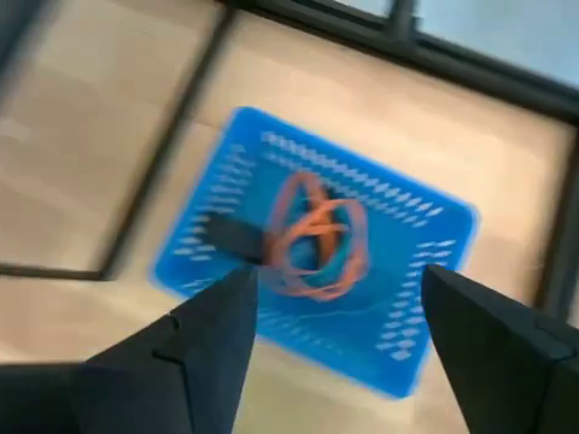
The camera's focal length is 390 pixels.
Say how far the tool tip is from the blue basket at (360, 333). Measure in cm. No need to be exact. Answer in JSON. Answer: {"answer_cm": 16}
